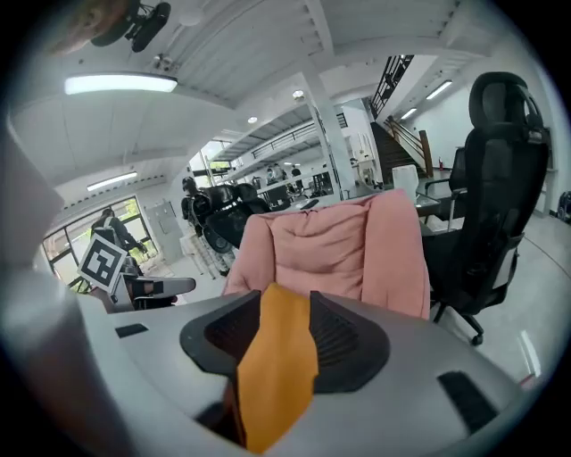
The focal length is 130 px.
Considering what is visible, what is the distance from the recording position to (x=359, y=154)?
3.598 meters

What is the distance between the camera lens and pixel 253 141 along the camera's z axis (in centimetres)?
203.5

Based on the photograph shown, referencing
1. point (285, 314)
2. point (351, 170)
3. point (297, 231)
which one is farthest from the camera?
point (351, 170)

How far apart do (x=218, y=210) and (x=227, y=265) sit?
1.391m

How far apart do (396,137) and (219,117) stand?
20.204 ft

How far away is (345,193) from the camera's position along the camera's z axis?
1.650 meters

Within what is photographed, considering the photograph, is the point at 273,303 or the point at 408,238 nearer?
the point at 408,238

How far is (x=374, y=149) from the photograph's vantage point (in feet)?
9.935

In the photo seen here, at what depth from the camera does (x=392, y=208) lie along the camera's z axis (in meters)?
0.302

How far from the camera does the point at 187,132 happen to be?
2.274m

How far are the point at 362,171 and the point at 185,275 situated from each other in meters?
5.386

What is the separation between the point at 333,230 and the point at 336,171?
1737 millimetres

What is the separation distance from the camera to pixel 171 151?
254.4cm

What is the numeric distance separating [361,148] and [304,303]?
16.190 ft

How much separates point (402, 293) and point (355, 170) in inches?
174.91

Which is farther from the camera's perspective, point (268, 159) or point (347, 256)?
point (268, 159)

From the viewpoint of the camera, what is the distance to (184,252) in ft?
6.760

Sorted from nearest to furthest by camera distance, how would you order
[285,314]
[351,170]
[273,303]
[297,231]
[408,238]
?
[408,238] → [285,314] → [273,303] → [297,231] → [351,170]

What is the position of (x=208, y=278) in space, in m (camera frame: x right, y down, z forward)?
(-1.325, 0.896, 2.084)

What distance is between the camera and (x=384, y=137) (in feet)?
13.641

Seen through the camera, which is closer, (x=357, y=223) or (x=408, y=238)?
(x=408, y=238)

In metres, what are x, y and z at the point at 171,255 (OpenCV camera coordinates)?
(-3.592, 0.927, 3.513)

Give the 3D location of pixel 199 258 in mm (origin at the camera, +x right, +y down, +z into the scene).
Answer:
(-1295, 484, 1828)
